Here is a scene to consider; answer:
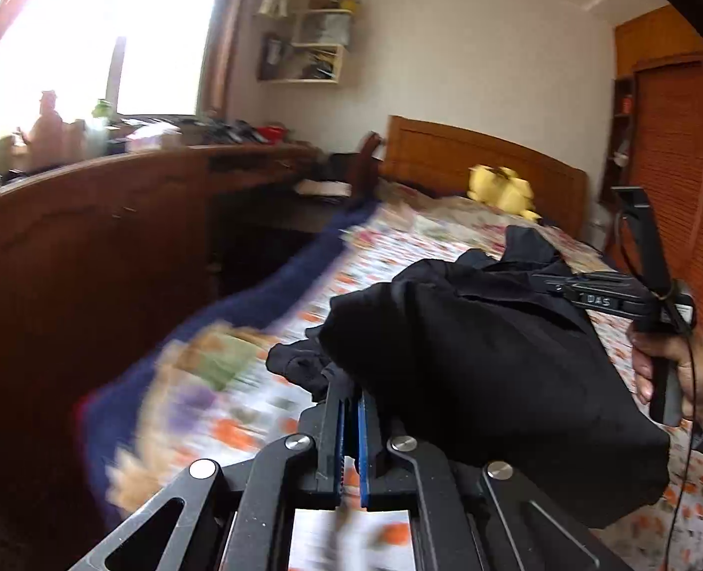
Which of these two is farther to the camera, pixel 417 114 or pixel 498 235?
pixel 417 114

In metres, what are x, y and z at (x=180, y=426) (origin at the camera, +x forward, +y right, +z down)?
(0.213, -0.146, 0.117)

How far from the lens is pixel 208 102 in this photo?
4.371ft

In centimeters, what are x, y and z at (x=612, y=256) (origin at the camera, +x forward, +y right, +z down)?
(137.4, 158.7, -21.5)

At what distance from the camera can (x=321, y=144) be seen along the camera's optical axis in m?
1.945

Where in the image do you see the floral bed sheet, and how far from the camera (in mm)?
[400, 252], 791 mm

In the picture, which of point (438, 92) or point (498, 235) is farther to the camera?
point (438, 92)

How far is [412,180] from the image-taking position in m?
1.796

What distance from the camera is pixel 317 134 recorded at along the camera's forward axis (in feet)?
6.311

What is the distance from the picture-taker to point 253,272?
1288 mm

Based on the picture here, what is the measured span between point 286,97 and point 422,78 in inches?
36.36

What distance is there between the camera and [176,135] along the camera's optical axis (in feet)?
2.460

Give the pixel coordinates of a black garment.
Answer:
[485,372]

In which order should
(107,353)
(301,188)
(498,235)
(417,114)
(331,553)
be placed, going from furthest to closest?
1. (417,114)
2. (301,188)
3. (498,235)
4. (107,353)
5. (331,553)

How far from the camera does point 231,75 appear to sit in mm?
1331

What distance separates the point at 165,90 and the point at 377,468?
1.650m

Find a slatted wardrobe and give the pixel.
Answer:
[684,172]

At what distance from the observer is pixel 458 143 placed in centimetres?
171.1

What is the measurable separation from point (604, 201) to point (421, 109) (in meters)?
1.424

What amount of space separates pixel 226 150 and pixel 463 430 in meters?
1.124
